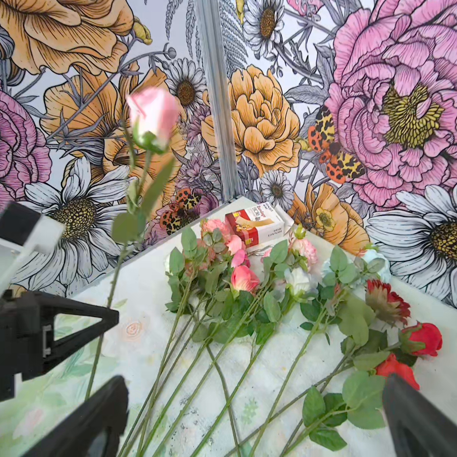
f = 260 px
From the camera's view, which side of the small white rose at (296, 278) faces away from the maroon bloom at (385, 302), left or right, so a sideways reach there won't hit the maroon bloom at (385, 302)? left
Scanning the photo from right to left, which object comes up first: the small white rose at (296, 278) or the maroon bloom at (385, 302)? the maroon bloom
